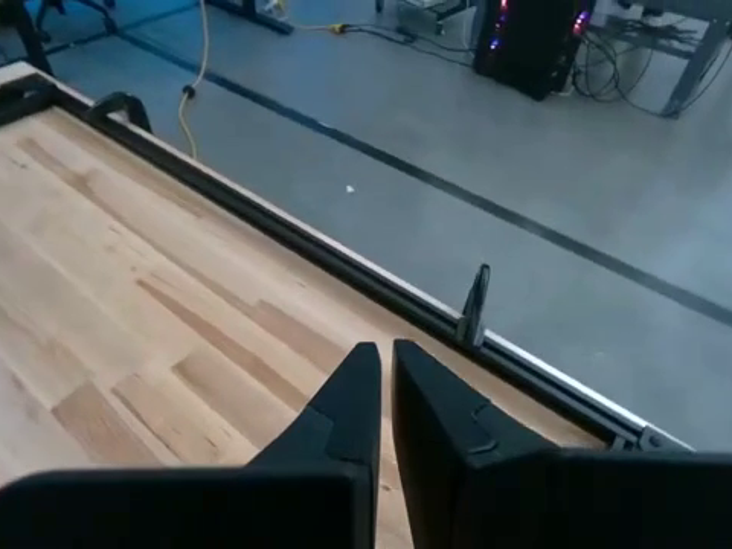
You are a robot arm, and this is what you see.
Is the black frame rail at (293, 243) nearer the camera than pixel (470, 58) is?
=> Yep.
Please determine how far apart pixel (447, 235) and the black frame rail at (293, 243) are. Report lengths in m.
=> About 1.406 metres.
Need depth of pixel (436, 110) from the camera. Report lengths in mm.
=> About 2561 millimetres.
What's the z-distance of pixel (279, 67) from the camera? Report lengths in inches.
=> About 111.1 inches.
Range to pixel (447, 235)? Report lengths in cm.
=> About 189.0 centimetres.
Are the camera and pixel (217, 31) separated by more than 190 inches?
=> Nope.
